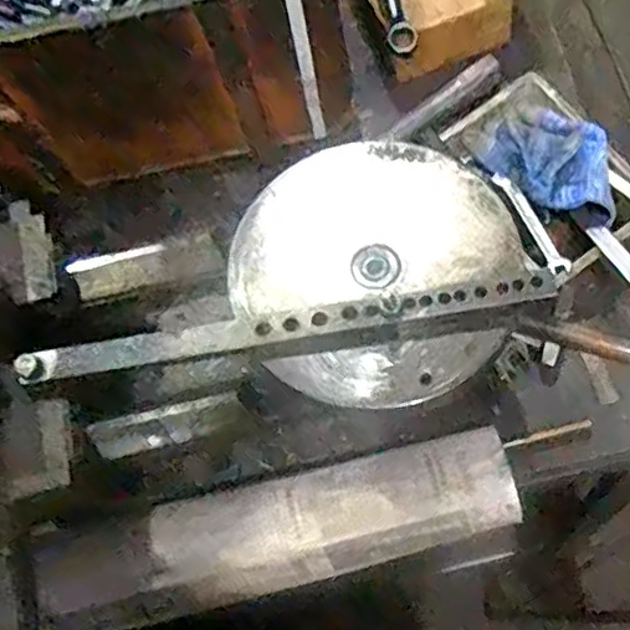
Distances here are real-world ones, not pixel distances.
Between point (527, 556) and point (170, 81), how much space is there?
1.629 ft

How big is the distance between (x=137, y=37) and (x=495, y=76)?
306 mm

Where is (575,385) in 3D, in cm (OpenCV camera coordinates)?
(21.8, 5.8, 55.5)

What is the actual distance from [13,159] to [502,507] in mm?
490

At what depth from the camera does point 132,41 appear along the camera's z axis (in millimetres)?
583

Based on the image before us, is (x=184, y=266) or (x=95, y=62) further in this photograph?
(x=95, y=62)

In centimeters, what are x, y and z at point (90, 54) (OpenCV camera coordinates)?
(-15.5, -18.0, 58.8)

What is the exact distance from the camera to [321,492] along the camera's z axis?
1.696 feet

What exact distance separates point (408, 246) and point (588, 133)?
8.62 inches

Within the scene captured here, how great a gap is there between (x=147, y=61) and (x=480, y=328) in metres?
0.337

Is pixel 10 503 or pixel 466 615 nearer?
pixel 10 503

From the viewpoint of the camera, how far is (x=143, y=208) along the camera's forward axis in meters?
0.717

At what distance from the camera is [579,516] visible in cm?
59.4

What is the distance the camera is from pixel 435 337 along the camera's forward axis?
0.443 meters

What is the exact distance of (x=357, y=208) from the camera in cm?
49.4

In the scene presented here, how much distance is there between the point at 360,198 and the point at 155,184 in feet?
0.890

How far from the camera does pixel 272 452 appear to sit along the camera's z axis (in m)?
0.561

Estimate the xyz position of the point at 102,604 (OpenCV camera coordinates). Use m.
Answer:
(-0.157, 0.218, 0.525)

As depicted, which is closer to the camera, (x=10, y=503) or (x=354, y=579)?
(x=10, y=503)

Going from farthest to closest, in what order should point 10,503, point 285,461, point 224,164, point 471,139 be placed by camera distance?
point 224,164 > point 471,139 > point 285,461 > point 10,503

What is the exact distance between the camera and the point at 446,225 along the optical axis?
1.568 feet

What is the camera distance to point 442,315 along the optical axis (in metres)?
0.440

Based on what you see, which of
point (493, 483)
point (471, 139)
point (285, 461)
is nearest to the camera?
point (493, 483)
